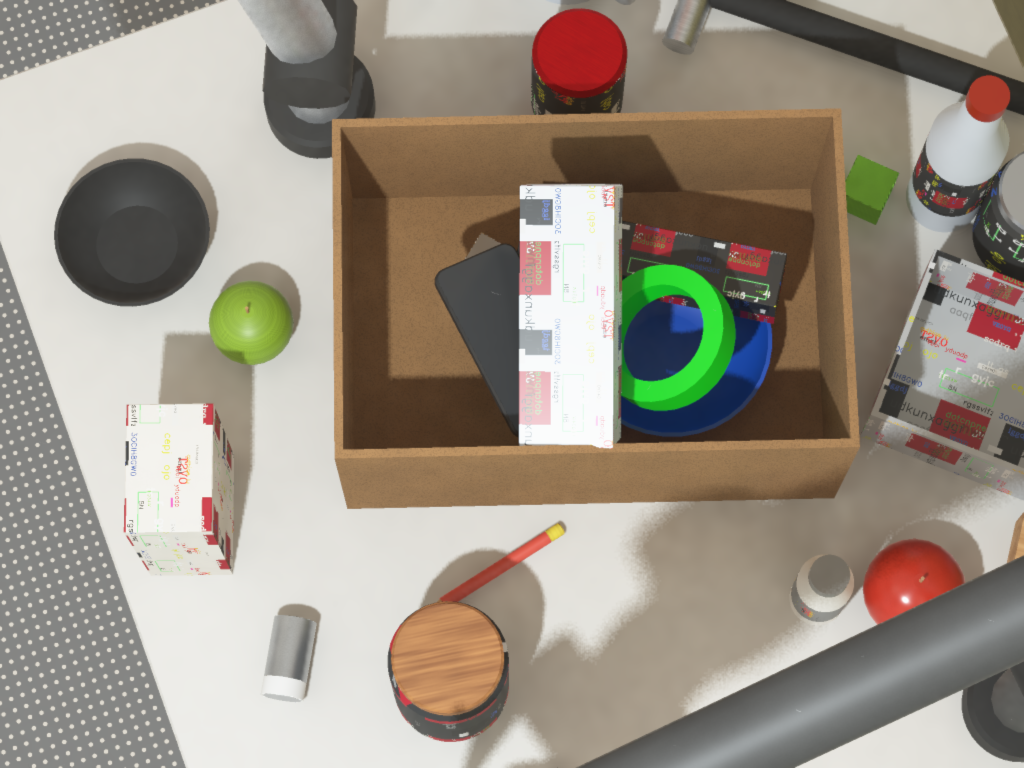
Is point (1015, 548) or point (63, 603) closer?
point (1015, 548)

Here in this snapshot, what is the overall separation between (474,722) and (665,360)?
0.34 metres

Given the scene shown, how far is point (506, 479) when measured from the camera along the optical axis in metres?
2.15

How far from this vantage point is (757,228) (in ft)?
7.52

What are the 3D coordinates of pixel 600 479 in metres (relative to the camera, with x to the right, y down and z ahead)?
(0.067, 0.072, 2.158)

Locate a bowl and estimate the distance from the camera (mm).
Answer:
(131,232), 2291 mm

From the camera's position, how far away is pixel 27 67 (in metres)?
3.25

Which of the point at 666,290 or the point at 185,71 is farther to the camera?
the point at 185,71

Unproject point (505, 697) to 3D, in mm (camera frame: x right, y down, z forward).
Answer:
(-5, 236, 2161)

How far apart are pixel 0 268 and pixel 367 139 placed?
3.693 feet

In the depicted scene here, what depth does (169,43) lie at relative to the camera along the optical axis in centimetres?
233.7

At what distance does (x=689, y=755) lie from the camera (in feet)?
5.07

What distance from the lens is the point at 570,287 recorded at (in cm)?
206.8

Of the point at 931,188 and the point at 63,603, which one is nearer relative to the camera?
the point at 931,188

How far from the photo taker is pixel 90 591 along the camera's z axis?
3.10 m

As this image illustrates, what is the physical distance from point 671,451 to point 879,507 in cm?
24.0

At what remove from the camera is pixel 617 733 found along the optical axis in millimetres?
2192

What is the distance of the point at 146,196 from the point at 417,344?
249 mm
